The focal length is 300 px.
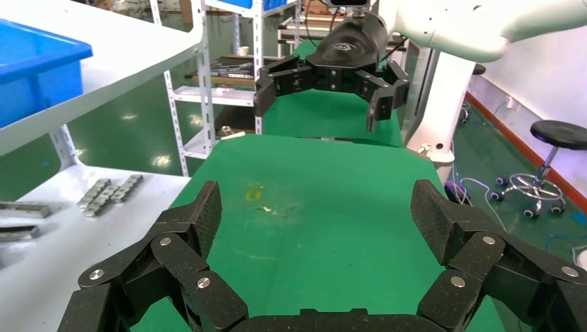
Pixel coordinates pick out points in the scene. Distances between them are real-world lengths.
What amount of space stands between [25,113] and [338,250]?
0.482 m

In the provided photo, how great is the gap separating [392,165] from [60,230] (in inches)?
33.21

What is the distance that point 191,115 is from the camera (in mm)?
3092

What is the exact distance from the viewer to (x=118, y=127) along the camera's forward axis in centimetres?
284.5

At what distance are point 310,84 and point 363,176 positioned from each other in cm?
44.8

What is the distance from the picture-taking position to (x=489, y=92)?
11.611 ft

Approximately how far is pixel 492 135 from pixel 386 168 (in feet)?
10.149

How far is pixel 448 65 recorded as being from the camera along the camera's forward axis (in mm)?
1736

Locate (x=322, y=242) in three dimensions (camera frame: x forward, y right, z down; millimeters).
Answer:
(563, 52, 136)

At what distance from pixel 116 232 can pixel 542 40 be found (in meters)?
3.733

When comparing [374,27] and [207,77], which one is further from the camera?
[207,77]

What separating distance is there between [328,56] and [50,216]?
2.666 ft

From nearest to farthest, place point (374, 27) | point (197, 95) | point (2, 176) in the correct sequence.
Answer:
1. point (374, 27)
2. point (197, 95)
3. point (2, 176)

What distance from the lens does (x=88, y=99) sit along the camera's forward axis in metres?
0.394

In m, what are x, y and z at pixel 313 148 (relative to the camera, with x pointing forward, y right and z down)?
(0.860, 0.054, -0.061)

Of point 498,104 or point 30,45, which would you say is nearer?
point 30,45

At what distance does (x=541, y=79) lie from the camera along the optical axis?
2.755 m

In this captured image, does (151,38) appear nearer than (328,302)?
No

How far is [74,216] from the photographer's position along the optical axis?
2.503ft

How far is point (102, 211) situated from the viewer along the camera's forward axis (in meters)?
0.787

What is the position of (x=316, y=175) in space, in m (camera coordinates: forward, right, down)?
(0.746, 0.055, 0.014)

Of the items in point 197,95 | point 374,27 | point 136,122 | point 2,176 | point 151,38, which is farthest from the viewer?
point 136,122

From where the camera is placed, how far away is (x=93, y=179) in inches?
35.45
